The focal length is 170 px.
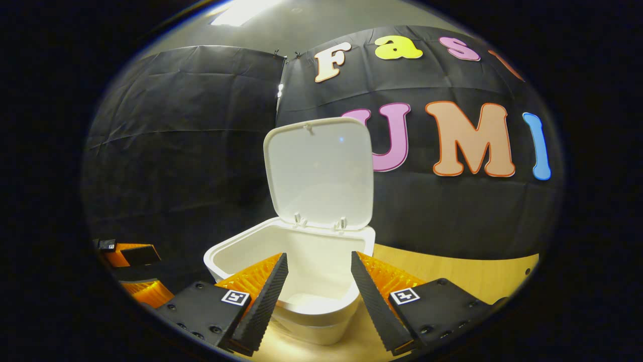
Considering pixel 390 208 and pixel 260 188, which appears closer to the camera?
pixel 390 208

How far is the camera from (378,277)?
0.316 ft

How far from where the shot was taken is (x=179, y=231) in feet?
2.509

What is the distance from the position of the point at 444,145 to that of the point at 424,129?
101 millimetres

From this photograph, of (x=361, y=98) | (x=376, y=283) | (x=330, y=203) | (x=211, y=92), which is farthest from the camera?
(x=211, y=92)

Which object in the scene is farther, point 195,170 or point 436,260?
point 195,170

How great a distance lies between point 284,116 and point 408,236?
2.893 feet

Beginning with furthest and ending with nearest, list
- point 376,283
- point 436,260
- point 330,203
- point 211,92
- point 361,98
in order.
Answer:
point 211,92, point 361,98, point 436,260, point 330,203, point 376,283

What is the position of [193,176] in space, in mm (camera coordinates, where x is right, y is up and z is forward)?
(-788, 141, 810)

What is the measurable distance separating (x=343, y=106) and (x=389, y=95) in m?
0.213

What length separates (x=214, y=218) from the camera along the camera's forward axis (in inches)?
34.39

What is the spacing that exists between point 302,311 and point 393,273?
9.1 cm

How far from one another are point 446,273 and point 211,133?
4.499 ft

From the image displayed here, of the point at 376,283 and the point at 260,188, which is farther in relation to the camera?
the point at 260,188

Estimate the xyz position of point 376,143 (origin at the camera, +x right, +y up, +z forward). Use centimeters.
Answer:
(23.0, 24.0, 60.3)

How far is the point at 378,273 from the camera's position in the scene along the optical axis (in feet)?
0.333

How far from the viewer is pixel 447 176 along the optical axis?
472 millimetres

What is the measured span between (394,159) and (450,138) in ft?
0.852

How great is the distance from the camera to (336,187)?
0.890 ft

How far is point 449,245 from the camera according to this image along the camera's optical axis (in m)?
0.485

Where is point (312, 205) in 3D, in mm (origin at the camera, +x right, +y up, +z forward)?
(-11, -18, 303)

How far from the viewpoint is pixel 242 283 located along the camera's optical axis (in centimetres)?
8.8

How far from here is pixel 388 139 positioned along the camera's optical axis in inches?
22.78
